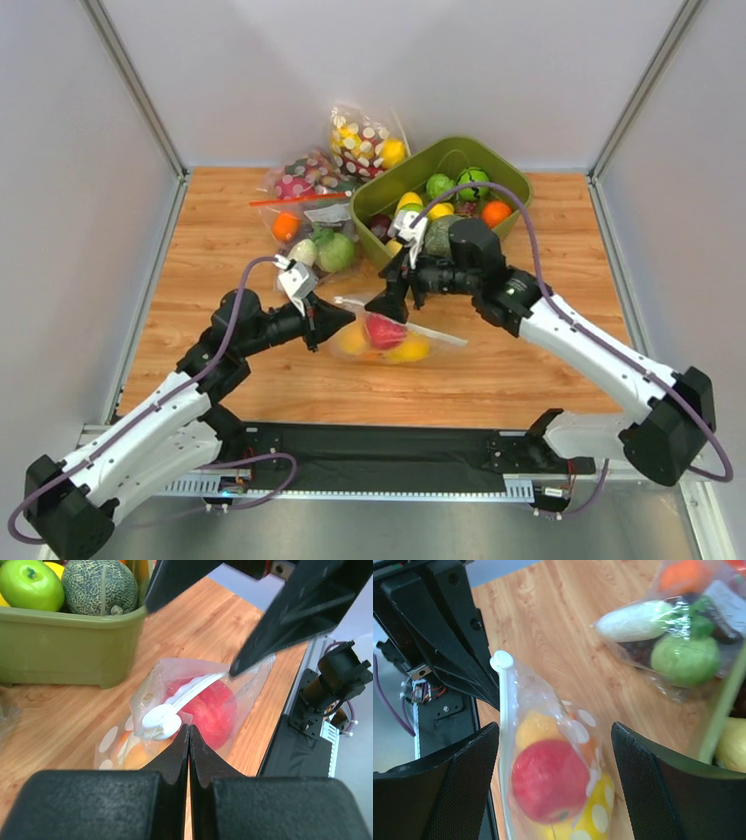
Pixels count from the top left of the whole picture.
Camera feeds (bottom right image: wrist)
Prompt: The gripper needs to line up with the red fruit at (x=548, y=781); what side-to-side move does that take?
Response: 6 mm left

